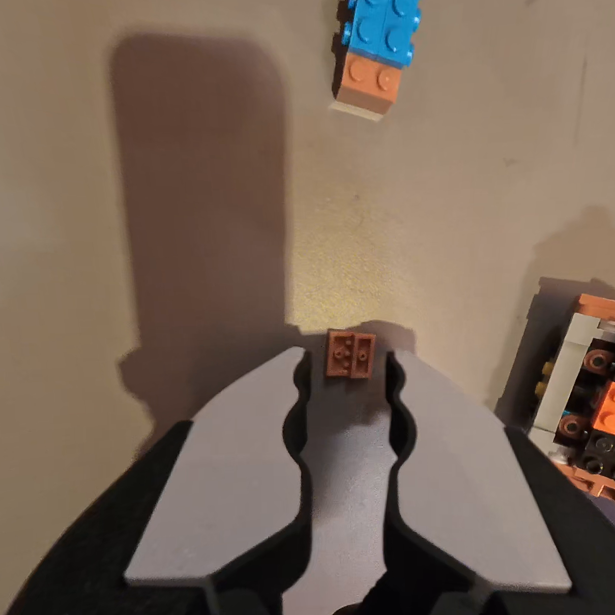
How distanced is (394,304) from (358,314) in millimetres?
14

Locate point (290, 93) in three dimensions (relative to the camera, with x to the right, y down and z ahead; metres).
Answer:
(-0.004, -0.062, 0.137)

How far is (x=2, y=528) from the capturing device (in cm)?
14.8

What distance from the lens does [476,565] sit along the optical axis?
2.23 inches

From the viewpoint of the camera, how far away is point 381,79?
12.5 cm

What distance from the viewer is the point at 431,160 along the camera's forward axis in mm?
142

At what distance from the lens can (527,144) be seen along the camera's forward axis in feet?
0.469

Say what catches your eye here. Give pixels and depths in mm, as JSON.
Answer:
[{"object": "grey table", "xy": [20, 155], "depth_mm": 135}]

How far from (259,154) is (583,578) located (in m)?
0.134

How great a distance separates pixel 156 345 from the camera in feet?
0.473

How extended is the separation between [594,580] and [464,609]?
2.2 centimetres

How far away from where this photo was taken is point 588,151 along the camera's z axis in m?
0.144

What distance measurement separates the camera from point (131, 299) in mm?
142

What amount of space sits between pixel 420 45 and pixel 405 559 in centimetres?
14.3

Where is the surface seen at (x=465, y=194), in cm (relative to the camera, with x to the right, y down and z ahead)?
(5.5, -3.7, 14.4)
